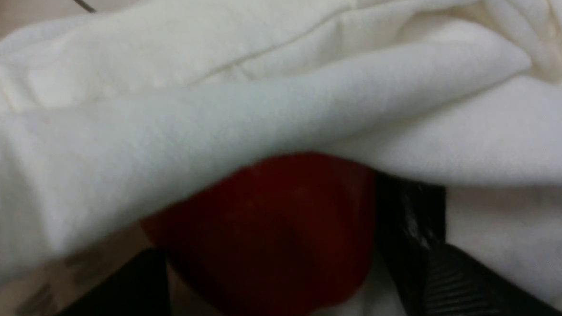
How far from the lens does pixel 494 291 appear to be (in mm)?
95

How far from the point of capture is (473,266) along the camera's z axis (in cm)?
10.5

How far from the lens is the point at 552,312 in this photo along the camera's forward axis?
0.283 ft

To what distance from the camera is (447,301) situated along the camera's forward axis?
3.52 inches

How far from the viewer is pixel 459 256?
0.362 feet

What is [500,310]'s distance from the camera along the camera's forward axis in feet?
0.293

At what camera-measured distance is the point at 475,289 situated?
9.7 centimetres
